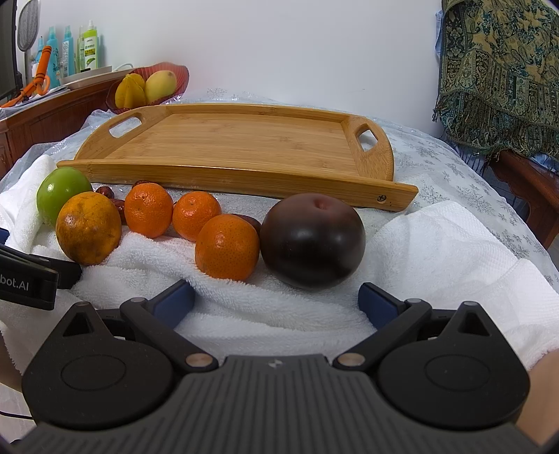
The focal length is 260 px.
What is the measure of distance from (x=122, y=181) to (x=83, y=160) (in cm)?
6.5

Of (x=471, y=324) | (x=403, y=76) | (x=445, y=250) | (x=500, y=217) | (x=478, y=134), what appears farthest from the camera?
(x=403, y=76)

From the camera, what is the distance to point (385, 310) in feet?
0.332

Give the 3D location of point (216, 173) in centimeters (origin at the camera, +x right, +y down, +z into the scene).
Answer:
(-5.0, -4.1, 20.8)

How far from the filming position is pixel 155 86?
0.468 metres

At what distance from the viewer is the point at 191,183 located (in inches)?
8.57

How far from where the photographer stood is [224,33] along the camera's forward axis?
0.606 meters

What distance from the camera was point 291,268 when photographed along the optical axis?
5.41 inches

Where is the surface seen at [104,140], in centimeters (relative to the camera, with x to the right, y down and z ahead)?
(-22.5, -10.7, 27.2)

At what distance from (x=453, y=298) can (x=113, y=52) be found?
1085mm

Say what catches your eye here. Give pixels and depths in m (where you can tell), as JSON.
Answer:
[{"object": "patterned cloth", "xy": [499, 70]}, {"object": "plum", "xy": [312, 240], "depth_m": 0.133}]

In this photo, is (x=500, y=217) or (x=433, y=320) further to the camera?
(x=500, y=217)

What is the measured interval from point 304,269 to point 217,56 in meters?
0.760

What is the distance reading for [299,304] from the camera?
5.04 inches

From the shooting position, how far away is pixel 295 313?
12.3 cm

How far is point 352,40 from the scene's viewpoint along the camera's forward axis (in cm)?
57.5

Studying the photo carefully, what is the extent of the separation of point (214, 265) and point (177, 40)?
817 millimetres

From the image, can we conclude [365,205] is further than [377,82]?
No
